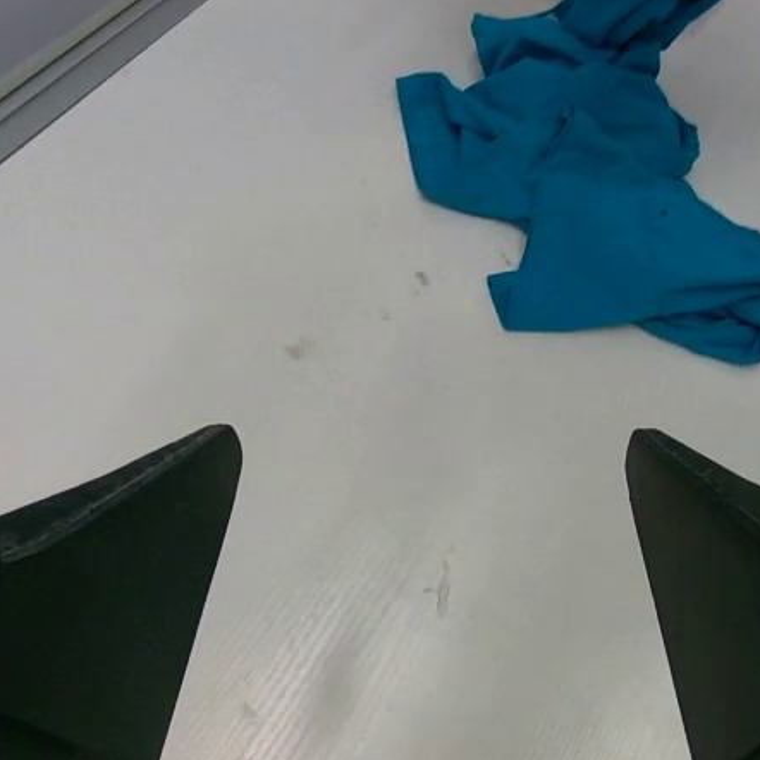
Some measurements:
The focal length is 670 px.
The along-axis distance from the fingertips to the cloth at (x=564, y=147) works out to 31.2 cm.
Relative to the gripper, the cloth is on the right.
